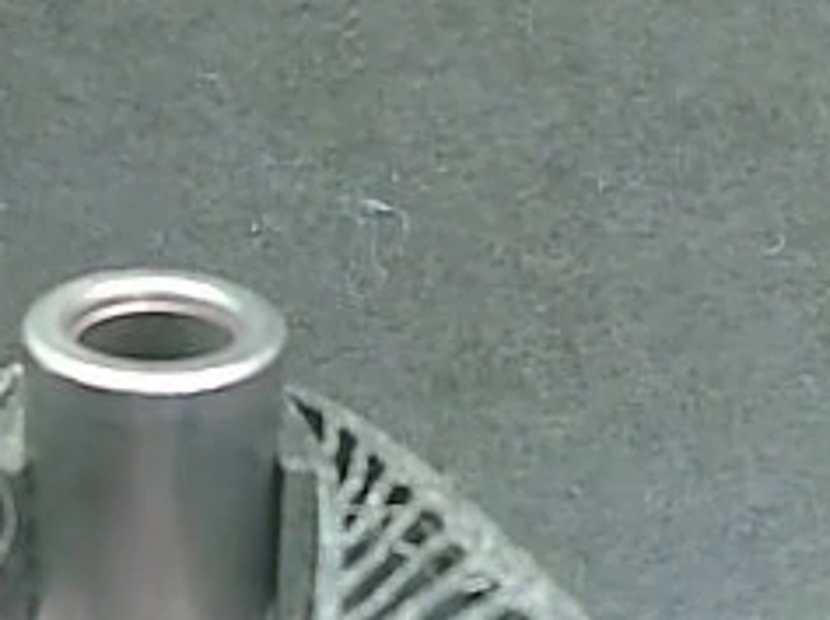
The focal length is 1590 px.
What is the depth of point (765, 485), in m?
0.25
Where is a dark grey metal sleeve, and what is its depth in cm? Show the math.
Position in the image: (152, 373)
Endpoints: (34, 534), (276, 542)
Apparent size = √((276 - 34)² + (542 - 534)²) = 242 px
Physical size ≈ 1.9 cm
Depth = focal length × physical size / apparent size = 1590 × 1.9 / 242 = 12.5 cm
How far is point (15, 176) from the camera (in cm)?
27.6
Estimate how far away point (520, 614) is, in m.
0.10
